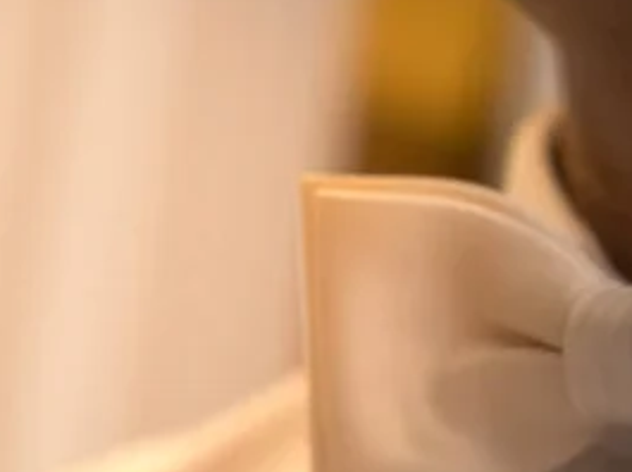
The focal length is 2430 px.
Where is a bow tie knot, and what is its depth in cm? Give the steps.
Pixel: (609, 356)
Opposite edges: (604, 284), (614, 425)
Size in pixels = √((614 − 604)² + (425 − 284)²) = 141 px
Actual size ≈ 2.2 cm
Depth = focal length × actual size / size in pixels = 2430 × 2.2 / 141 = 37.9 cm
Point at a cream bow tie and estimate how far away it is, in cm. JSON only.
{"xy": [597, 354], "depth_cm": 38.5}
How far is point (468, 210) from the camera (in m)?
0.42
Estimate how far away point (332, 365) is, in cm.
42.3
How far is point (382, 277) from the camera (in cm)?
42.7
